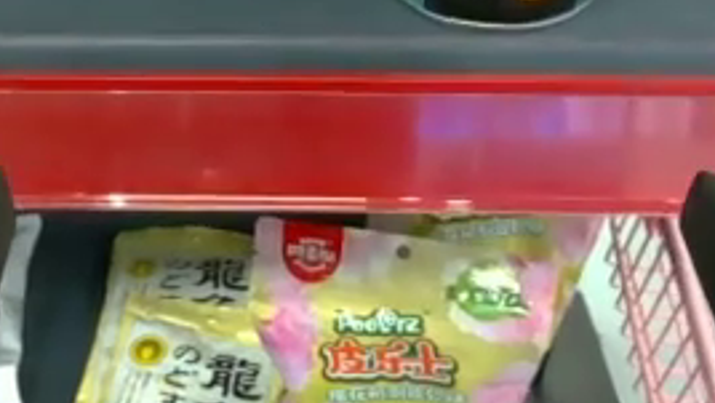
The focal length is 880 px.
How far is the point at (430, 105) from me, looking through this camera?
24.7 centimetres
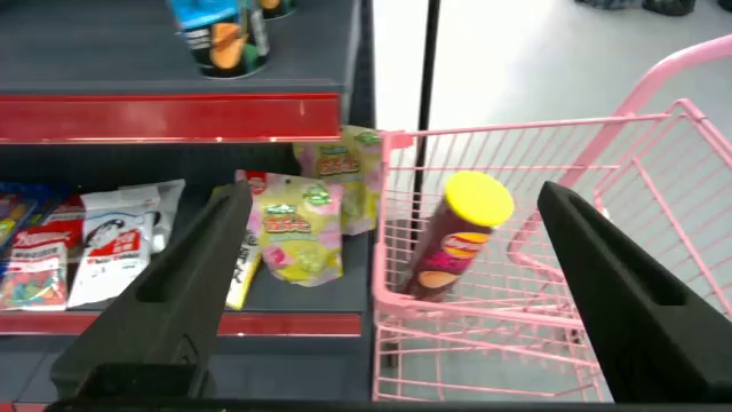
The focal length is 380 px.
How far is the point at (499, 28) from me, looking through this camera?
247.1 centimetres
